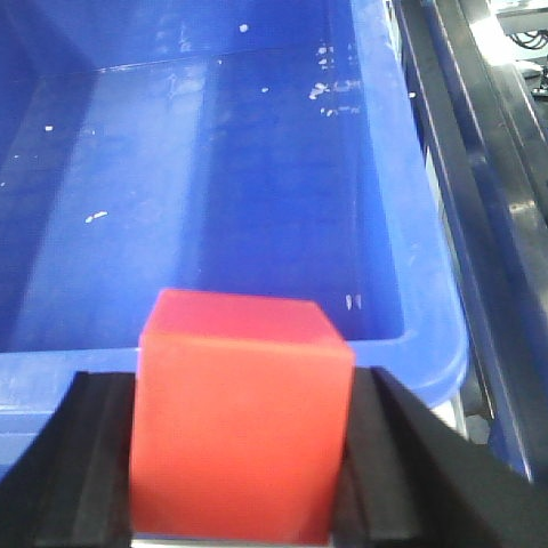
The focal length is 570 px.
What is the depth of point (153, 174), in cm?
50.0
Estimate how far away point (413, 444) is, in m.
0.087
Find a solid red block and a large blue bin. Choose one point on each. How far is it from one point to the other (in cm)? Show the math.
Solid red block: pixel (244, 377), depth ~ 8.6 cm
Large blue bin: pixel (74, 159), depth ~ 52.9 cm
Difference across the image ~ 18.1 cm
Depth difference = 52.9 - 8.6 = 44.3 cm
Straight-line distance = sqrt(difference across the image**2 + depth difference**2) = sqrt(18.1**2 + 44.3**2) = 47.9 cm
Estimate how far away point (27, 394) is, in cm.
18.3
